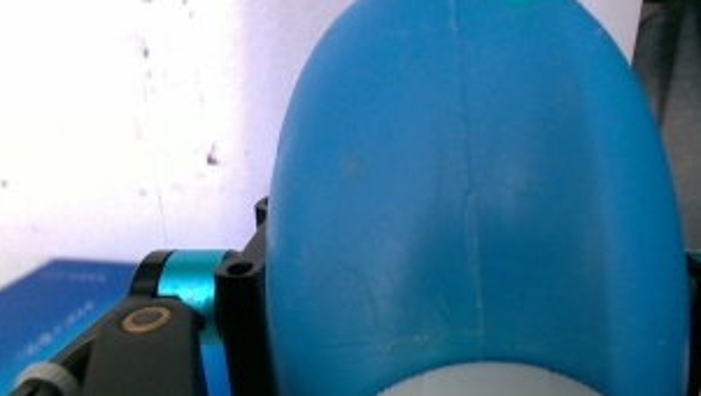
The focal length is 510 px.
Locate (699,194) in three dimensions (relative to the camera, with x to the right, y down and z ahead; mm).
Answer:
(290, -3, 391)

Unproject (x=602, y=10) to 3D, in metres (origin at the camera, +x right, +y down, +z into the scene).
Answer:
(0.144, -0.108, 0.278)

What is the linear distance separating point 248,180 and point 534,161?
0.295 metres

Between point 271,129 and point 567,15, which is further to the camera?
point 271,129

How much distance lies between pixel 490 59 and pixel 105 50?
32.2 cm

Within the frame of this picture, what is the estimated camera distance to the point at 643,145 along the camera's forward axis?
0.071m

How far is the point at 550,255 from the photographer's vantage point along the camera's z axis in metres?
0.066

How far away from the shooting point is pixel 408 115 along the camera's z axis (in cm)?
7.2

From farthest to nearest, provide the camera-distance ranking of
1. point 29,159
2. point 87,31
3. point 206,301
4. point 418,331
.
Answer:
point 29,159, point 87,31, point 206,301, point 418,331

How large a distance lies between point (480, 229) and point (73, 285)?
0.350m

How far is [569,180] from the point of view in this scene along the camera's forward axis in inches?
2.66

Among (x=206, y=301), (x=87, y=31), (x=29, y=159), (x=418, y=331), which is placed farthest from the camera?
(x=29, y=159)

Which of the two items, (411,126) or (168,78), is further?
(168,78)

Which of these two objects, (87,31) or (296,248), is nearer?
(296,248)

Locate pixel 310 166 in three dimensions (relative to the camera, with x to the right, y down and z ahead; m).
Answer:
(-0.006, -0.005, 0.076)

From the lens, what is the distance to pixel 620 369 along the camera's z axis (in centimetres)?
6.3

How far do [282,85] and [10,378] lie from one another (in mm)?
211

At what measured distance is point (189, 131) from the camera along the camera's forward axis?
1.131ft

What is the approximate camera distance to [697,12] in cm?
39.2

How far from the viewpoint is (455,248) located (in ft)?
0.220

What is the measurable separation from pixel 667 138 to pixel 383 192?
0.420m

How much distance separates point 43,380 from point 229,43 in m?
0.276

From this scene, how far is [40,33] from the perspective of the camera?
0.340 metres
